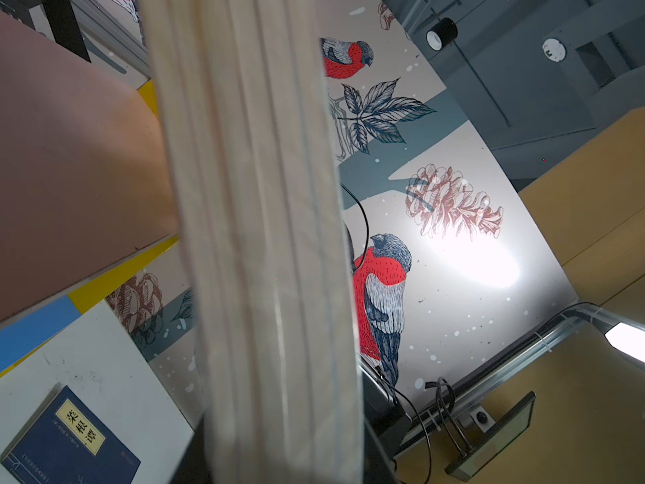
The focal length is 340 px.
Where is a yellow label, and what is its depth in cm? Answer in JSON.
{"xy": [70, 417], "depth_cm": 54.5}
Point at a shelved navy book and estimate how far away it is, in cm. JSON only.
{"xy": [74, 465], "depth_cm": 51.0}
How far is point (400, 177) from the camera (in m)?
0.794
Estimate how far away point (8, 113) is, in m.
0.185
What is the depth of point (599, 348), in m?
0.882
